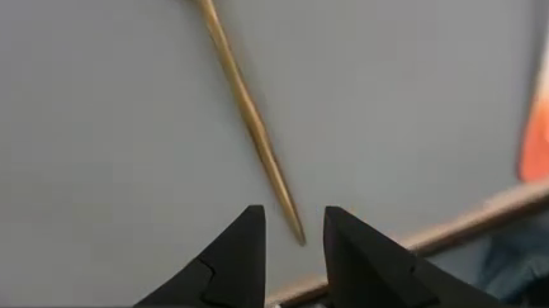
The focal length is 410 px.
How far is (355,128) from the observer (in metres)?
0.17

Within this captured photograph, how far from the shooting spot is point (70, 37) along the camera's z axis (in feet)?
0.39

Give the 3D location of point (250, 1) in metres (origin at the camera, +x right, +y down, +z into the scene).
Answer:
(-0.008, -0.047, 0.126)

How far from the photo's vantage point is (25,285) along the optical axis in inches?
7.28

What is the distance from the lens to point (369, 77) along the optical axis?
15.4 centimetres

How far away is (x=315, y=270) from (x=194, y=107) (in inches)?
4.75

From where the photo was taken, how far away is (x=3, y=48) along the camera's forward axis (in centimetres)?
11.7

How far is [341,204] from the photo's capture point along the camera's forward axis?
196 millimetres

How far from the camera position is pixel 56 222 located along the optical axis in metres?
0.16

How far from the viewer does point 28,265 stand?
0.580 ft

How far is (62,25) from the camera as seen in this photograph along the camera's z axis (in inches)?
4.60

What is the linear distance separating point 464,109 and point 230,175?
0.336ft

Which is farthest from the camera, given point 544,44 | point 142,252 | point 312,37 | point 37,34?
point 142,252

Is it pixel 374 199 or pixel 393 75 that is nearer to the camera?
pixel 393 75

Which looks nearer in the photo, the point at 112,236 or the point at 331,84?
the point at 331,84

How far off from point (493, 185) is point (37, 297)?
23.3 centimetres

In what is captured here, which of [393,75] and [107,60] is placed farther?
[393,75]

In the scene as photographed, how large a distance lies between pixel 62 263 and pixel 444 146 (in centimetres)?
18.0

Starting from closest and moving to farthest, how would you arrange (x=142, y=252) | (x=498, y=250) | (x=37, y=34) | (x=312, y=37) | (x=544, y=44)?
(x=37, y=34), (x=312, y=37), (x=544, y=44), (x=142, y=252), (x=498, y=250)

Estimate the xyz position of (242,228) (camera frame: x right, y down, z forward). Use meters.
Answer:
(-0.007, 0.016, 0.089)

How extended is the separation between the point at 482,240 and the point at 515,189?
3.8 cm

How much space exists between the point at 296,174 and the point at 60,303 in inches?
5.30

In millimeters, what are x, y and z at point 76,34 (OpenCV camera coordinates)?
(-59, -36, 119)
